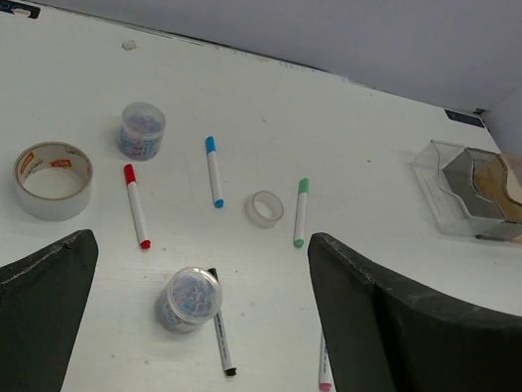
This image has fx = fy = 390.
Question: What's the left-right separation from the fingertips to the red marker at pixel column 130, row 178? Give it in cm.
Answer: left by 10.7

Question: Distance the end effector must still advance to come level with the red marker at pixel column 130, row 178? Give it in cm.
Answer: 26.1

Question: Tell me the along-axis distance from the gripper's tips to the blue marker at pixel column 216, row 192. Give it in cm.
Answer: 26.8

Question: Which direction and how far sideways to align the fingertips with the blue marker at pixel column 216, row 192? Give it in cm.
Answer: right by 0.6

